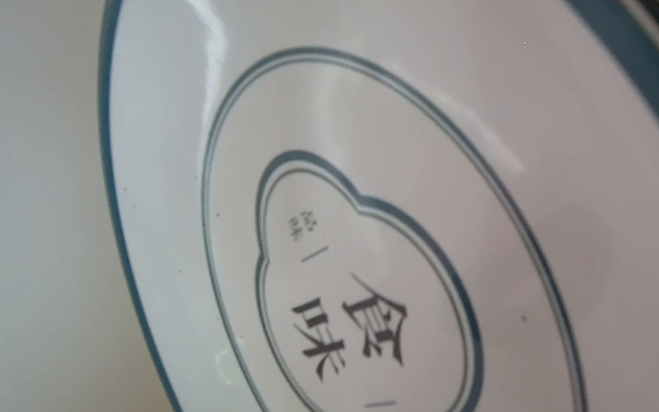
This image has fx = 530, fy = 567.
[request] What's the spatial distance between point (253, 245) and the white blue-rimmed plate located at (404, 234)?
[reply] 51 millimeters
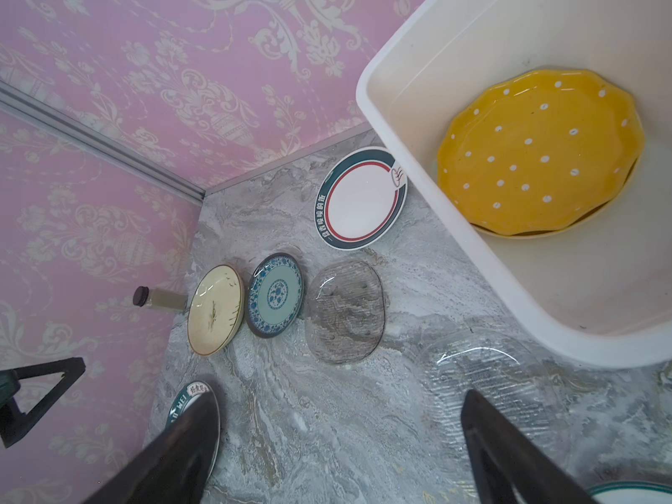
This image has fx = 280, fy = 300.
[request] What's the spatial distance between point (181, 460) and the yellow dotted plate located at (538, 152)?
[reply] 400 millimeters
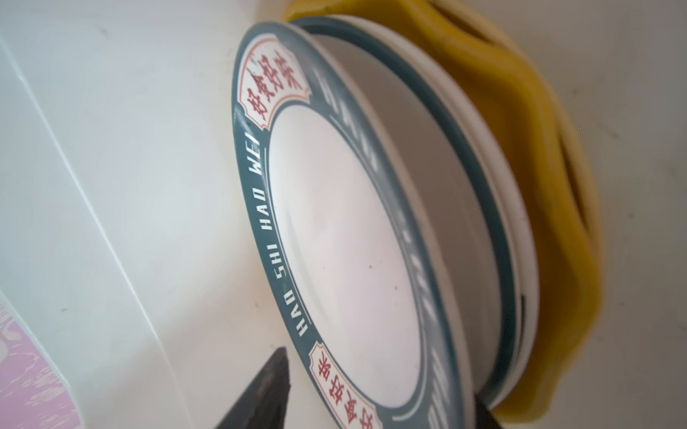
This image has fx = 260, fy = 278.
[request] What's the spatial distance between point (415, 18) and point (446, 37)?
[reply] 11 millimeters
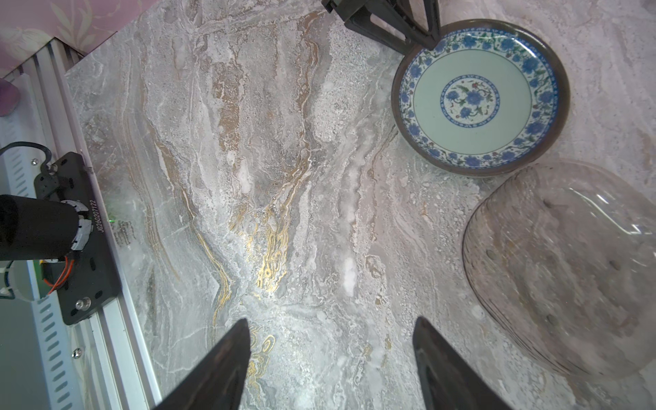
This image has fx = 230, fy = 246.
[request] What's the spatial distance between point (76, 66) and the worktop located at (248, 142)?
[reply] 323 millimeters
